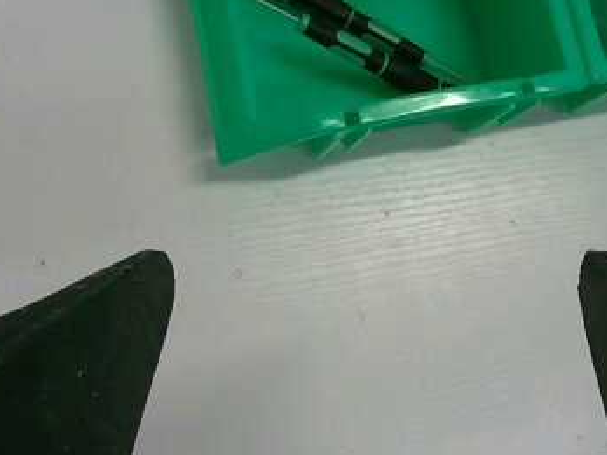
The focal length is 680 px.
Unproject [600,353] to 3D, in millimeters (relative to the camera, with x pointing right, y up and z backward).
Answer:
(59, -25, -130)

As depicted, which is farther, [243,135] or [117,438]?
[243,135]

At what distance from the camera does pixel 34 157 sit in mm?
349

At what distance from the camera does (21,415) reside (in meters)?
0.099

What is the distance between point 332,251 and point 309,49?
112 millimetres

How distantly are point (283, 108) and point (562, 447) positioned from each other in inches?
9.58

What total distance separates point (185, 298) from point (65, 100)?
0.116m

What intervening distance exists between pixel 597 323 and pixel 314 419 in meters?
0.241

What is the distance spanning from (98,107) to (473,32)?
0.213 metres

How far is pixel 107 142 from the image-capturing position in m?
0.355

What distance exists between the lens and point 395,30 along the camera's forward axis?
0.383m

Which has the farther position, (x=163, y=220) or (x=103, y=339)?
(x=163, y=220)

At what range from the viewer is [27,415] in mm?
100

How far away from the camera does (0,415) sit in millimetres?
95

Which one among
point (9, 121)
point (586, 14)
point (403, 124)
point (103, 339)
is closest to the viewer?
point (103, 339)

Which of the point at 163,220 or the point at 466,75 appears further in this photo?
the point at 466,75

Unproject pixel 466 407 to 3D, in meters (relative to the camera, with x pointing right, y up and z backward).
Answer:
(0.089, -0.097, -0.366)

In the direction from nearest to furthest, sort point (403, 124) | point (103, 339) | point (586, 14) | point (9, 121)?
point (103, 339), point (586, 14), point (9, 121), point (403, 124)

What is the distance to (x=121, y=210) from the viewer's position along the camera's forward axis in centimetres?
35.2

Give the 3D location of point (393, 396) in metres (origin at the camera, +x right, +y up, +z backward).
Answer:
(0.048, -0.089, -0.361)

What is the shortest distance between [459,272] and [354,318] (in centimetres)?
6.4

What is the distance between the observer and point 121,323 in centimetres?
13.1

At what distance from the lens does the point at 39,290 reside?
13.46 inches
